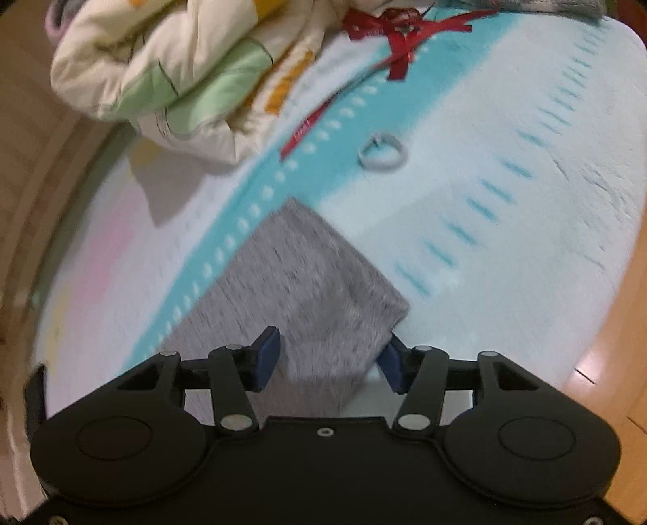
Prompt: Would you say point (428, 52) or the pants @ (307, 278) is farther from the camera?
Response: Point (428, 52).

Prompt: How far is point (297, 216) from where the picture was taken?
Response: 202 mm.

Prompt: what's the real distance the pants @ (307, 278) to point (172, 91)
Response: 213 mm.

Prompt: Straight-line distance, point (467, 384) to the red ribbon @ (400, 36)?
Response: 312 mm.

